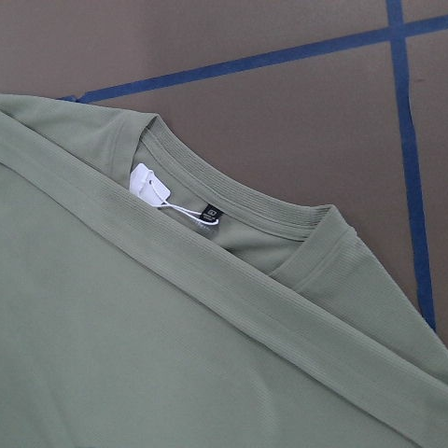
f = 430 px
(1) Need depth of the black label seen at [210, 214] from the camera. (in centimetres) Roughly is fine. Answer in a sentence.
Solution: The black label seen at [210, 214] lies at roughly 35 cm from the camera.
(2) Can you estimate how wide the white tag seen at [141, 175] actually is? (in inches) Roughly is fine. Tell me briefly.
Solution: The white tag seen at [141, 175] measures 1 in across.
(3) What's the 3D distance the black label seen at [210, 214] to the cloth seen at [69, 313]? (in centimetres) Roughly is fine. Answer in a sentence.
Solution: A string stretched from the black label seen at [210, 214] to the cloth seen at [69, 313] would measure 15 cm.
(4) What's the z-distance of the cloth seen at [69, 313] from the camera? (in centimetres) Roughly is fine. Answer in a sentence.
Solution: The distance between the lens and the cloth seen at [69, 313] is 38 cm.
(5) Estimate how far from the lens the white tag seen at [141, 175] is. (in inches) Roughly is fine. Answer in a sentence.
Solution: In this image, the depth of the white tag seen at [141, 175] is roughly 14 in.
